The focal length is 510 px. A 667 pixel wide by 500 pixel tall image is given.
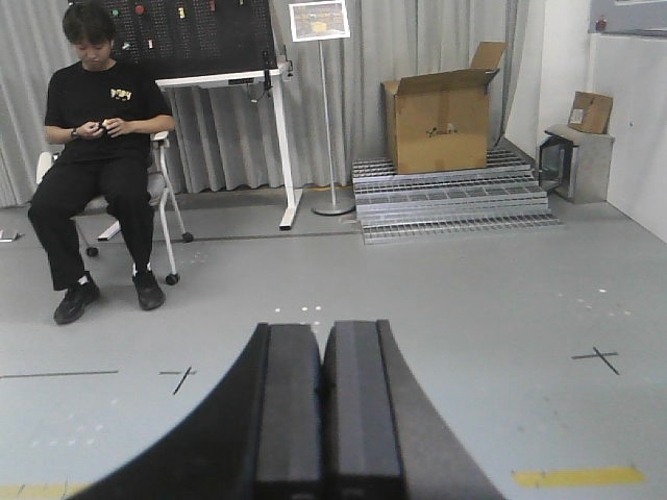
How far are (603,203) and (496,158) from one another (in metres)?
0.614

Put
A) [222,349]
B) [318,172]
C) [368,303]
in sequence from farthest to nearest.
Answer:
1. [318,172]
2. [368,303]
3. [222,349]

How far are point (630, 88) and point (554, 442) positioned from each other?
194.6 cm

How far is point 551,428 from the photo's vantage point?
4.393 ft

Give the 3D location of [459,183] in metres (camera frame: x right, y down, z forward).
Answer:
(0.746, -0.233, 2.826)

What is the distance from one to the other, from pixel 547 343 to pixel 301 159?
2.143 meters

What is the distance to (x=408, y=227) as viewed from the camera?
2.656 metres

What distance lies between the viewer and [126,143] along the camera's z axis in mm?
2278

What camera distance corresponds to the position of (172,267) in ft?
7.523

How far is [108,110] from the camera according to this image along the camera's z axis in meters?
2.338

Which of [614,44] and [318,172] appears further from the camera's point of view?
[318,172]

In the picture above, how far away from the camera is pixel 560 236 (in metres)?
2.457

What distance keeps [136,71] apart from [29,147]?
1.623 meters

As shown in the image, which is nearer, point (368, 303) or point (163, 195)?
point (368, 303)

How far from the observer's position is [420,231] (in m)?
2.603

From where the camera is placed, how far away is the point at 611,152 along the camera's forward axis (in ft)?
8.988

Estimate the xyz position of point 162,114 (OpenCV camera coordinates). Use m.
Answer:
(-0.770, -0.538, 2.472)

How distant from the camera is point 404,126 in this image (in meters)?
2.773

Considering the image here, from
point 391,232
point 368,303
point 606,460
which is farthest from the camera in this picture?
point 391,232

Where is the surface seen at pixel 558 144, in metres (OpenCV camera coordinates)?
(1.307, -0.457, 2.884)

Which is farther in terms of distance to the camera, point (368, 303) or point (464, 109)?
point (464, 109)

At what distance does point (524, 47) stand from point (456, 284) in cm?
183.8

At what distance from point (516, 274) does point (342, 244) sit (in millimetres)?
838
